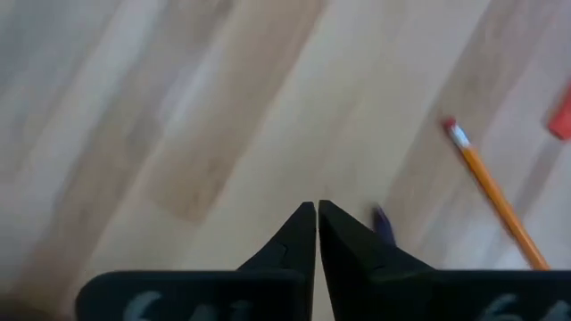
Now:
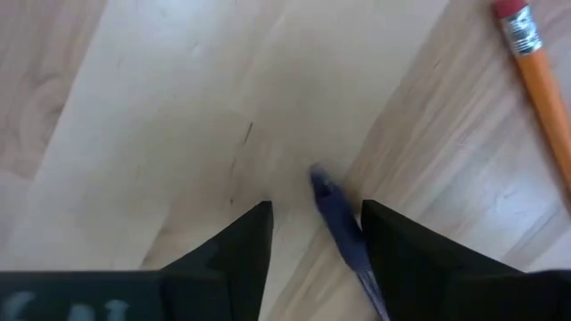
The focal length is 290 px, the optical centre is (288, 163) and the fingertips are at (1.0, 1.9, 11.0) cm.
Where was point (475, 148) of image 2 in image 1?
[446, 200]
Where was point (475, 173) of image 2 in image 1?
[449, 214]
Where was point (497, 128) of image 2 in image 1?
[457, 187]
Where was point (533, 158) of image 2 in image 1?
[480, 202]
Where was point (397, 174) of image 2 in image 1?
[405, 216]
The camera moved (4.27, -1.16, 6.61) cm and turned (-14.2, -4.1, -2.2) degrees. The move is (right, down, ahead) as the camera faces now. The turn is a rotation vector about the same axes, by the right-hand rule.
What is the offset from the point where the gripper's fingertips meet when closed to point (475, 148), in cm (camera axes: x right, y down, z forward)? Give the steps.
Match in image 1: (446, 200)
Lens distortion: small, but the shift is too small to rely on once the turn is undone
Depth by eye ≈ 9.7 cm
Right of the camera = (x − centre x) × depth / focal length = (475 − 288) × 9.7 / 290 = 6.3 cm
Down from the camera = (y − centre y) × depth / focal length = (148 − 163) × 9.7 / 290 = -0.5 cm
From the fingertips = (right, down, depth) − fingertips = (6.3, -0.5, 9.7) − (1.0, 1.9, 11.0) = (5.3, -2.4, -1.3) cm
Between the fingers? no
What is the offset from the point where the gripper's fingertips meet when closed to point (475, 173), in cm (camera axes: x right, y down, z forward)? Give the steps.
Match in image 1: (449, 214)
Lens distortion: small
With the camera's turn undone = (449, 214) rotated by (14.2, 4.1, 2.2) degrees = (474, 149)
Parallax in y = 149 − 173 = -24 px
Pixels from centre = 149 − 163 = -14 px
Depth = (focal length × move down − pixels from centre × move ahead) / parallax = (290 × (-1.16) − (-14) × 6.61) / (-24) = (-336.4 − (-92.54)) / (-24) = -243.86 / (-24) = 10.2 cm
Right of the camera = (x − centre x) × depth / focal length = (475 − 288) × 10.2 / 290 = 6.6 cm
Down from the camera = (y − centre y) × depth / focal length = (173 − 163) × 10.2 / 290 = 0.4 cm
From the fingertips = (right, down, depth) − fingertips = (6.6, 0.4, 10.2) − (1.0, 1.9, 11.0) = (5.6, -1.5, -0.8) cm
Between the fingers? no
